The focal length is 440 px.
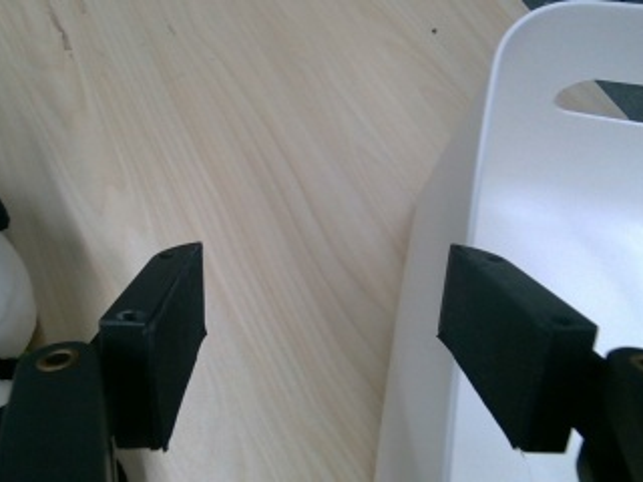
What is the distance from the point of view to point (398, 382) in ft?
0.74

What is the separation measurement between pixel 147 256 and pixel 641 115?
367mm

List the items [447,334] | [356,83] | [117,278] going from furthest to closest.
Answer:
1. [356,83]
2. [117,278]
3. [447,334]

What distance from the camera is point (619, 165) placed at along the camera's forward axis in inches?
10.80

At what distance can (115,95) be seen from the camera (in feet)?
1.06

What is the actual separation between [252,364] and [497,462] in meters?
0.15

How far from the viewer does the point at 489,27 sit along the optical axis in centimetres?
35.5

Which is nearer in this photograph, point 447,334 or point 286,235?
point 447,334

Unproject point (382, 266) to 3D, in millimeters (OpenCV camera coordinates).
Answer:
(39, 17, 292)

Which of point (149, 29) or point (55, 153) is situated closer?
point (55, 153)

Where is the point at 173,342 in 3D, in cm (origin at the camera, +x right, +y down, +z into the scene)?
(-2.7, 1.8, 7.6)

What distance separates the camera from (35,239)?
0.940 ft

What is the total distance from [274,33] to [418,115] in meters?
0.13

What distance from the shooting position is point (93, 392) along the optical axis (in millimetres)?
56

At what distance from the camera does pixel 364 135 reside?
0.32 meters

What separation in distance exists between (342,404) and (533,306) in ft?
0.69

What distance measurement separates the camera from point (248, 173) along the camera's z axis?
30.8cm

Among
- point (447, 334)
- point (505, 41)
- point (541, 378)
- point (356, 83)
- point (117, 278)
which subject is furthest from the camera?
point (356, 83)

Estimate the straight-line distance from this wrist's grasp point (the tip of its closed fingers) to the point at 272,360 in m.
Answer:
0.17

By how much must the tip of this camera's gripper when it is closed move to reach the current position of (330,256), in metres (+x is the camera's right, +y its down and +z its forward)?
(0.007, 0.004, 0.180)

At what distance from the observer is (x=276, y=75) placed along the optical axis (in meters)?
0.33

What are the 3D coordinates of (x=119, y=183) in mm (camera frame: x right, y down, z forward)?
(-145, -41, 302)

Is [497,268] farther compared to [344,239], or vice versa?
[344,239]

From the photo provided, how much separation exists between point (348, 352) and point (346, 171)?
4.89 inches

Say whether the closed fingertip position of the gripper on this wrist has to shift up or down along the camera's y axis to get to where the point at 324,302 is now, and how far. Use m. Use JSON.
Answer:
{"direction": "down", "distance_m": 0.033}

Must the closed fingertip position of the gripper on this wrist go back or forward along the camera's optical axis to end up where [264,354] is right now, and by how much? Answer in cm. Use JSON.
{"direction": "forward", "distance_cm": 15.9}

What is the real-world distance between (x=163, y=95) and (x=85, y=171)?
0.08m
